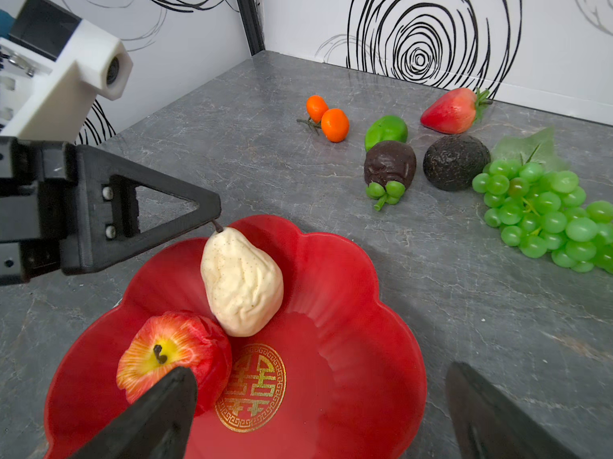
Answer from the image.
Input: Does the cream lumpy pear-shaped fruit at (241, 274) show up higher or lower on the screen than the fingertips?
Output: higher
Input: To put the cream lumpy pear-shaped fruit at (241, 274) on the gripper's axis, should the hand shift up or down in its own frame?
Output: down
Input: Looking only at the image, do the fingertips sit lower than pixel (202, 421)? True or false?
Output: false
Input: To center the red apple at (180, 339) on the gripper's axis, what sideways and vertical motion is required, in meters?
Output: 0.092m left; 0.059m down
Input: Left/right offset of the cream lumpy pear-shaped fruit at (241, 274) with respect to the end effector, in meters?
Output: 0.056m left
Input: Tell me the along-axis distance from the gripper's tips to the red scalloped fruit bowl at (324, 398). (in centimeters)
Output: 6.7cm
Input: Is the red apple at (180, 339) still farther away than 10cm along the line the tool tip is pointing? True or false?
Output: false
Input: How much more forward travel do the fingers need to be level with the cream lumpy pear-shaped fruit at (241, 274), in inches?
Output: 4.1in
